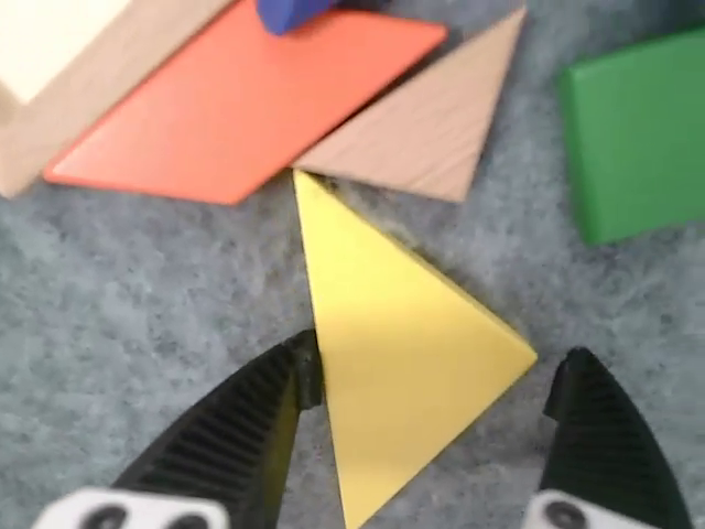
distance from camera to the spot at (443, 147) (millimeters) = 94
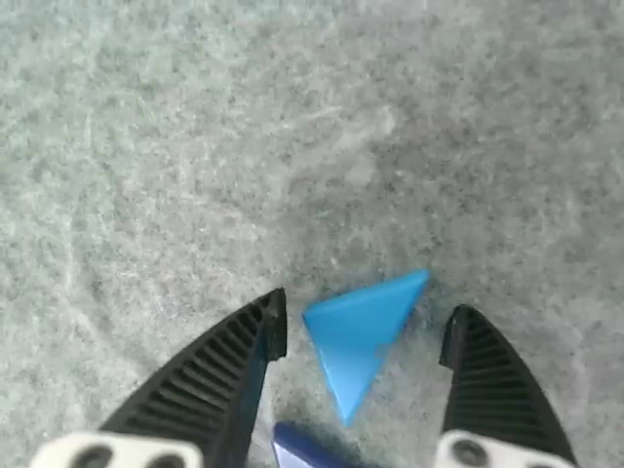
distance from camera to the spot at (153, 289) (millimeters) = 132
